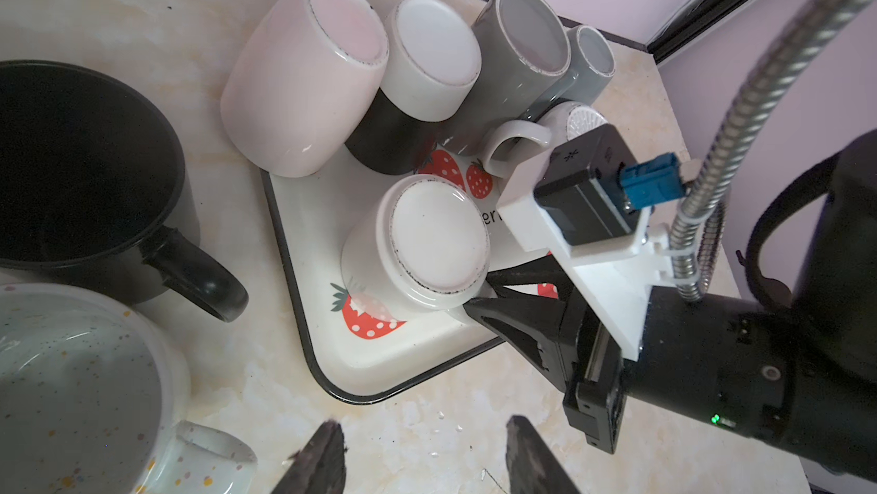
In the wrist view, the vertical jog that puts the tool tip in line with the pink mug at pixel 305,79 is 3.0 inches up.
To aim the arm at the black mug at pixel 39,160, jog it 7.0 inches left and 1.8 inches up.
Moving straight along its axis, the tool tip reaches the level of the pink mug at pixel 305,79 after 5.7 inches.
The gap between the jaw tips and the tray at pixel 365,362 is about 6.7 inches.
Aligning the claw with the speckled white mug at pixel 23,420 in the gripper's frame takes 7.5 inches left and 2.3 inches down.
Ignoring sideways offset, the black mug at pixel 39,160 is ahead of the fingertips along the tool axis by 4.1 inches.
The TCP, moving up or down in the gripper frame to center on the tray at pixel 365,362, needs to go 4.0 inches down.
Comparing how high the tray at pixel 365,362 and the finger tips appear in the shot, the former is higher.
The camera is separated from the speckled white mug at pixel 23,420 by 6.6 inches.
